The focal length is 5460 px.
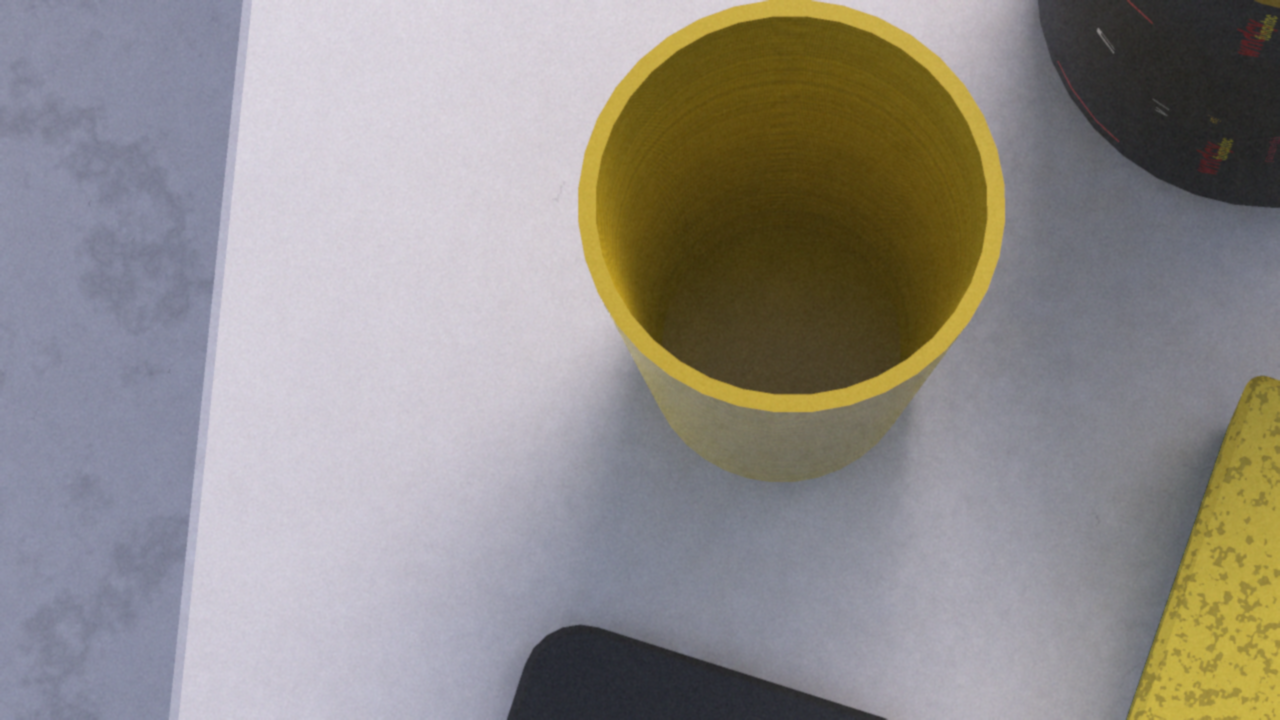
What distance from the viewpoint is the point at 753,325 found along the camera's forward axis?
3.363ft

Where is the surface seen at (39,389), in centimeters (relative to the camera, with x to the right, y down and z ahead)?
(-19.8, 1.0, 180.5)

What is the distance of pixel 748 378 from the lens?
102.3 cm

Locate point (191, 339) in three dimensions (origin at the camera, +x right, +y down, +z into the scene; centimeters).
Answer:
(-14.9, -0.7, 180.9)

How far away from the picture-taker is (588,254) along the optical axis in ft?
3.026

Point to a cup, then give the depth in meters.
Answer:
(789, 229), 1.029 meters

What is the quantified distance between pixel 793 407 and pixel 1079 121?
5.71 inches

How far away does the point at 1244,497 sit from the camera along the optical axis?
98.3cm

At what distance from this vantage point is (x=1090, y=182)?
103.5cm

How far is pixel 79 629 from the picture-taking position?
1.787 m

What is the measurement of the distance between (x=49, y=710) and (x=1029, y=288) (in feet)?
2.644

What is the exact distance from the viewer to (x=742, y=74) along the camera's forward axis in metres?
0.954

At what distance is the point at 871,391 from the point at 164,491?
903mm

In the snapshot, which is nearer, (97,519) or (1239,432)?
(1239,432)

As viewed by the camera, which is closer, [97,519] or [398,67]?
[398,67]

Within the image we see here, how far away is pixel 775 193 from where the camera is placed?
1.011 metres

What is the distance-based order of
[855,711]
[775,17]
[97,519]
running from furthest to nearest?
1. [97,519]
2. [855,711]
3. [775,17]

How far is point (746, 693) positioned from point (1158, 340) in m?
0.104
